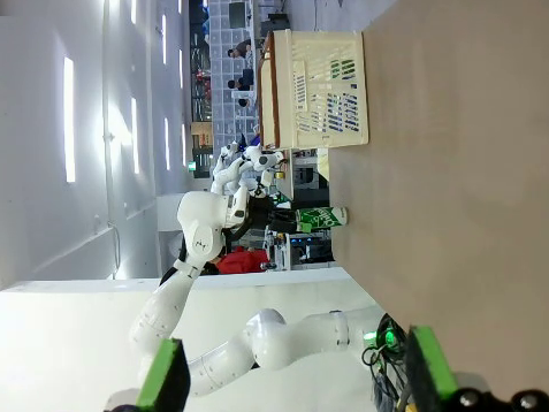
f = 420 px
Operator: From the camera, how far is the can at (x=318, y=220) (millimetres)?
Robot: Maybe 1034 millimetres.
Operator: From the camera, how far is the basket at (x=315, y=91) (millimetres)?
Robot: Maybe 811 millimetres.
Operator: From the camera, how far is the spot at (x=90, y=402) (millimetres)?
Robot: Maybe 1484 millimetres.
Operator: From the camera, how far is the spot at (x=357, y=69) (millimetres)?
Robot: Maybe 809 millimetres.
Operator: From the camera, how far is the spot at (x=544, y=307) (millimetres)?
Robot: Maybe 344 millimetres.
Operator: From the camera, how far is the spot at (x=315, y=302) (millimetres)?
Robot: Maybe 1526 millimetres.
